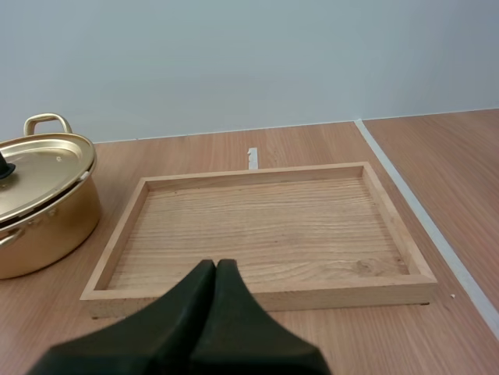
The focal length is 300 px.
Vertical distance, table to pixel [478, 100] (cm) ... 1.5
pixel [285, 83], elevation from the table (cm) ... 7.0
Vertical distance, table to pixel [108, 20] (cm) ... 17.2
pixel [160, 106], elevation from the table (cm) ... 5.3
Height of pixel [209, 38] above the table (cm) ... 13.9
